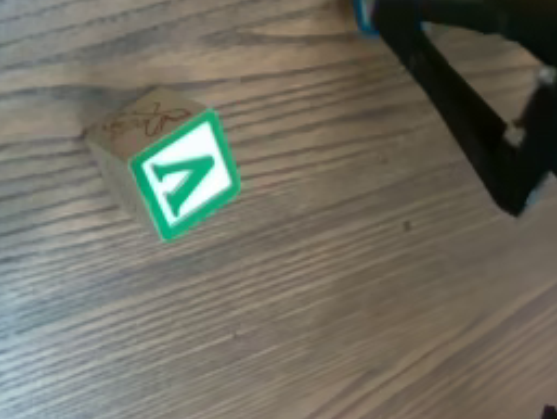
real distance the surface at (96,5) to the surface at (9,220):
0.067 m
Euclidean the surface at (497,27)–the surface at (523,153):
0.037 m
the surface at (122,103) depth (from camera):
0.209 m
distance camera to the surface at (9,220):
0.198 m
